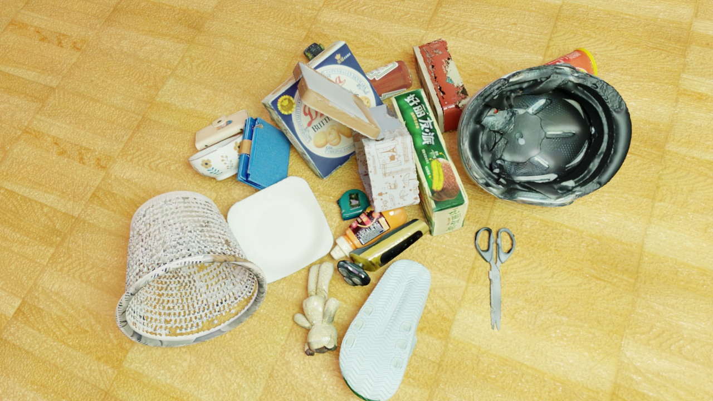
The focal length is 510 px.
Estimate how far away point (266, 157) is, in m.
0.942
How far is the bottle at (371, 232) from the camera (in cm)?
89.4
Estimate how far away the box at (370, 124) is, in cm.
84.1
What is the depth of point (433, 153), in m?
0.870
